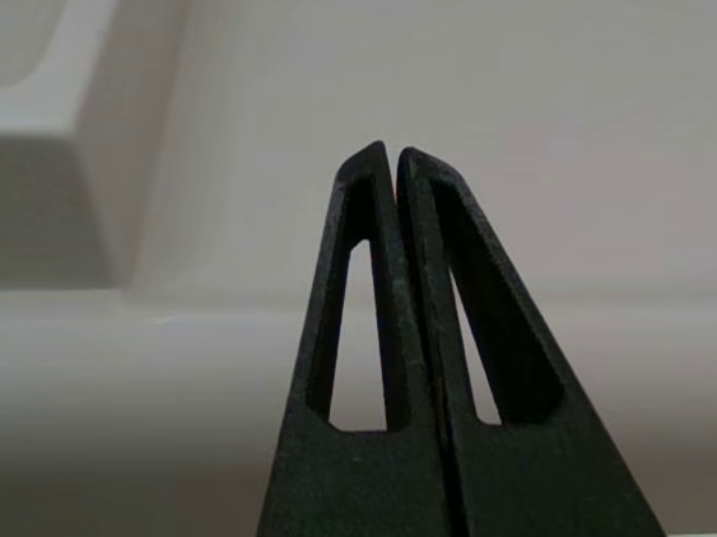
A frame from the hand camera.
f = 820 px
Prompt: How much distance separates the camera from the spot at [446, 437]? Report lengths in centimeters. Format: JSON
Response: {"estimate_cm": 8.2}

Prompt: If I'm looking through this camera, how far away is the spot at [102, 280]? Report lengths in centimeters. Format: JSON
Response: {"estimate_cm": 21.1}

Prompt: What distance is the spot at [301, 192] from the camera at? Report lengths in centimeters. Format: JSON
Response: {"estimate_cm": 24.8}

